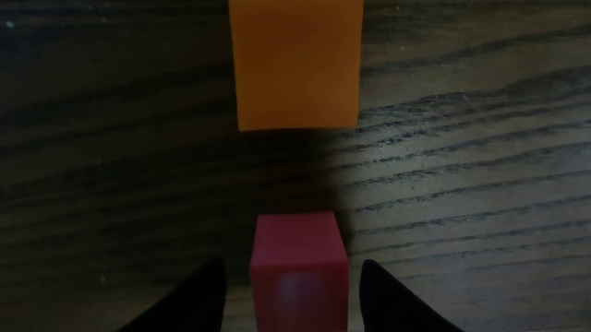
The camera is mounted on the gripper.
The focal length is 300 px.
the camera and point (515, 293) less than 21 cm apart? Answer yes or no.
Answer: yes
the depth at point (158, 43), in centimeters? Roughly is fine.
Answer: 8 cm
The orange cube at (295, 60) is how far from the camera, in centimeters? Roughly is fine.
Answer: 6 cm
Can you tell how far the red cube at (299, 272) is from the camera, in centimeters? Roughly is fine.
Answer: 8 cm
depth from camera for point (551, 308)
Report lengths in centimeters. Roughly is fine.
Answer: 12 cm
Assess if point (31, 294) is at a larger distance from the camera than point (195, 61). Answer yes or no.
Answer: yes
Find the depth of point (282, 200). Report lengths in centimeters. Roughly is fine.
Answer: 10 cm
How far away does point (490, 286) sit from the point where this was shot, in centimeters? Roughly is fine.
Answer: 11 cm
